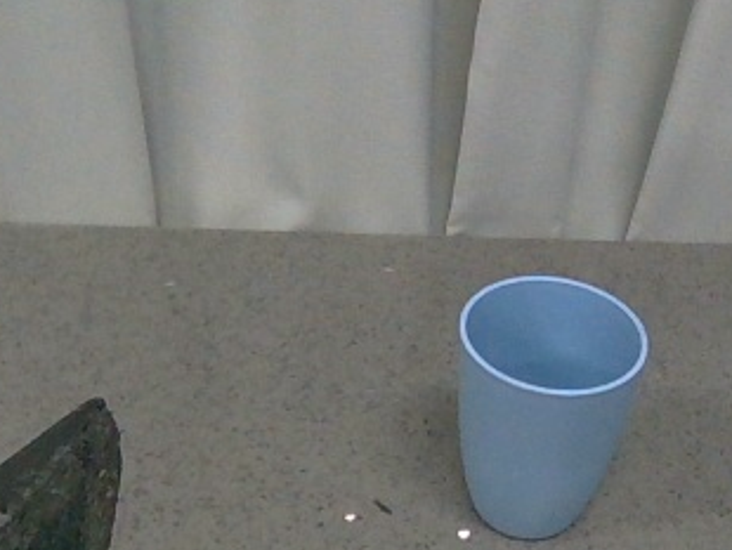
Query: depth from camera for the point at <41, 232>
Result: around 63.6 cm
Query: Which is the far one, the point at <81, 298> or the point at <596, 331>?
Result: the point at <81, 298>
Query: Estimate the distance that separates the point at <41, 232> and the point at <447, 529>.
Result: around 35.4 cm
Query: What's the camera depth reading for the point at <322, 256>?
Result: around 62.5 cm
